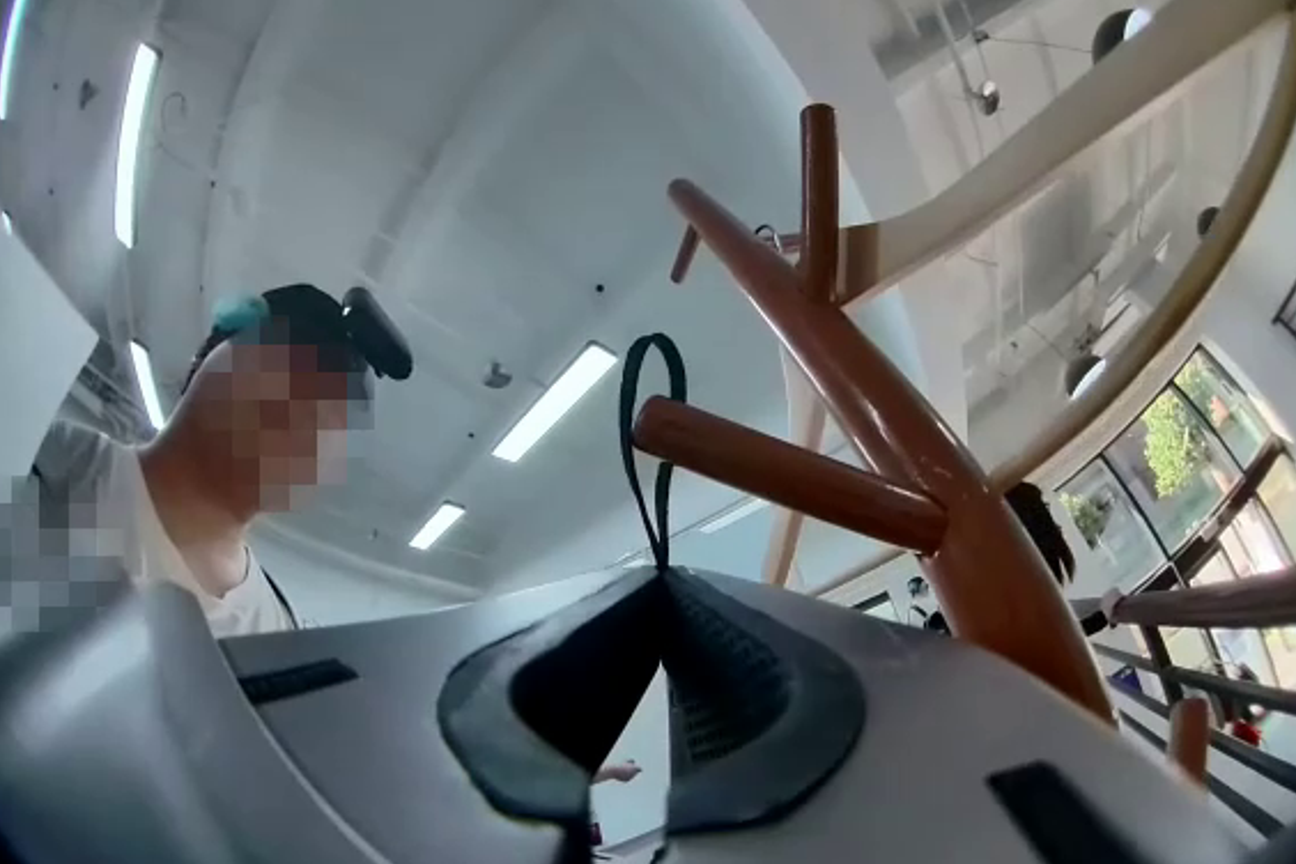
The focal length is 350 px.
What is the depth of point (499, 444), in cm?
234.2
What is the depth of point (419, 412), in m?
3.094
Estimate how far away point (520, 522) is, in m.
4.138
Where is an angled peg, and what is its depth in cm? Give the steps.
Pixel: (798, 481)
Edges: (780, 504), (801, 448)
Span in pixels = √((801 − 780)² + (504 − 448)²) = 60 px
Physical span ≈ 1.6 cm
Distance = focal length × physical span / span in pixels = 350 × 1.6 / 60 = 9.3 cm
